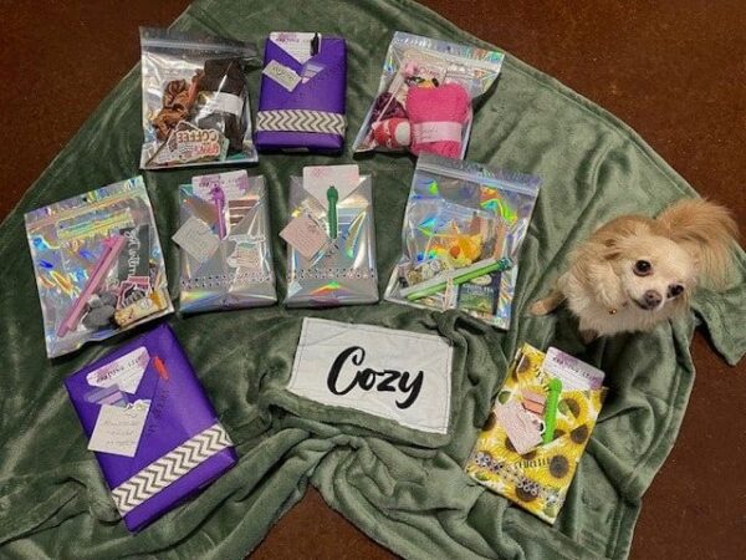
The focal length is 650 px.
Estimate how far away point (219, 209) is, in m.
1.337
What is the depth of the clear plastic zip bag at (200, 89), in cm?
139.7
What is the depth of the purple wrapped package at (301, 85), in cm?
138.3
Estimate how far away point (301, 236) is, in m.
1.307
